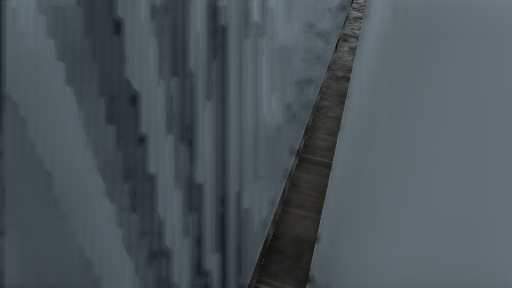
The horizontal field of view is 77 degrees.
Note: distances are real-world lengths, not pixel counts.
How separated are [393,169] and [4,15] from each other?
10.6 cm

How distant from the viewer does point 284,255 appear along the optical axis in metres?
0.718

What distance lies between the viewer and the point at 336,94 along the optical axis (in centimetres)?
132.3

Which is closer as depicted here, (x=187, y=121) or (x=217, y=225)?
(x=187, y=121)

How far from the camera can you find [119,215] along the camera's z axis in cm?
14.5

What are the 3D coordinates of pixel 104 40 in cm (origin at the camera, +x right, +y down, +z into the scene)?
(-5.3, -3.6, 11.2)

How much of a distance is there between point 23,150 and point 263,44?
250mm

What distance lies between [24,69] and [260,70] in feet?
0.819

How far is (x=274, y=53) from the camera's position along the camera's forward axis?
36.3 cm

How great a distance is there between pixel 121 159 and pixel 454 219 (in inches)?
4.95

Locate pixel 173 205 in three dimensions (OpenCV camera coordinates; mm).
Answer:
(-50, 37, 197)

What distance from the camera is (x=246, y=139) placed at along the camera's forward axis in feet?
1.082

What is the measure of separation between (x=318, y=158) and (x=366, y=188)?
875mm

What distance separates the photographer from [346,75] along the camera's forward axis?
57.92 inches

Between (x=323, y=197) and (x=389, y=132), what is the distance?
0.782 m

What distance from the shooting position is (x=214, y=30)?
7.76 inches

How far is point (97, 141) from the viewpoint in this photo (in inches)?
4.74

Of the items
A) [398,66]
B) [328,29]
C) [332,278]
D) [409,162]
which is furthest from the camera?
[328,29]

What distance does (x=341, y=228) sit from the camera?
0.196m

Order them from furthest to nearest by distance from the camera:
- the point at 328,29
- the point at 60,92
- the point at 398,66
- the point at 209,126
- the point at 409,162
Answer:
the point at 328,29, the point at 209,126, the point at 398,66, the point at 60,92, the point at 409,162

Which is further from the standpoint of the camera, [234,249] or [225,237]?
[234,249]

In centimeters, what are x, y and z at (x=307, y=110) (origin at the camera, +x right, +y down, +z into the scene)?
(14.3, -9.3, 90.3)

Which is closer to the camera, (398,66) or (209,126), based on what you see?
(398,66)
